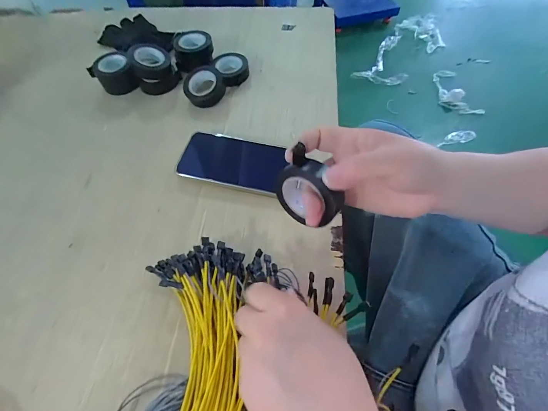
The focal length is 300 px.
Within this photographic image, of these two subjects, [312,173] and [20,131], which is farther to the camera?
[20,131]

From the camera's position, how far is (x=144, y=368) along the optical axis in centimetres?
28.4

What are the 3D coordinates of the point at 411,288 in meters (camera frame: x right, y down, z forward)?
(0.168, 0.102, 0.367)

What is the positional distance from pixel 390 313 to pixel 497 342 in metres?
0.141

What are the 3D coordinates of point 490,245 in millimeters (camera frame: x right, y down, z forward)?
(282, 52, 390)

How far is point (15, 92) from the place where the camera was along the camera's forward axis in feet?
1.663

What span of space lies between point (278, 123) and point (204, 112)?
113 millimetres

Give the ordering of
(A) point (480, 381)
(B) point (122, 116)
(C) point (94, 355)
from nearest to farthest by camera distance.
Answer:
(A) point (480, 381)
(C) point (94, 355)
(B) point (122, 116)

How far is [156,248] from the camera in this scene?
348 millimetres

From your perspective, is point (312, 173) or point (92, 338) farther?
point (92, 338)

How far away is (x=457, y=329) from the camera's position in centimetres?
32.4

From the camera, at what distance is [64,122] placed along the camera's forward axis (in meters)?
0.455

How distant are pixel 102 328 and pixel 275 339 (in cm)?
21.5

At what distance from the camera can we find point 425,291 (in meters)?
0.367

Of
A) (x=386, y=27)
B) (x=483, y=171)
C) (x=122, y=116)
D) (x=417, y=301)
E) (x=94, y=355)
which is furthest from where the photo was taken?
(x=386, y=27)

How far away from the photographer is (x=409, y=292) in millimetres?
367

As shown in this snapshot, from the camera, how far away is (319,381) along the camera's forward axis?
7.38 inches

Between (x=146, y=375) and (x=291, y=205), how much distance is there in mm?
210

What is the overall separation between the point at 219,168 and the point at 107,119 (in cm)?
20.6

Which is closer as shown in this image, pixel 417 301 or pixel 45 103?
pixel 417 301

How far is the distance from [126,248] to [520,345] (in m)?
0.378

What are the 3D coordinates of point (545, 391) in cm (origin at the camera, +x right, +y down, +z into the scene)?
(16.9, 11.6, 18.7)

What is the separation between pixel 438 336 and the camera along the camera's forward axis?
351 millimetres
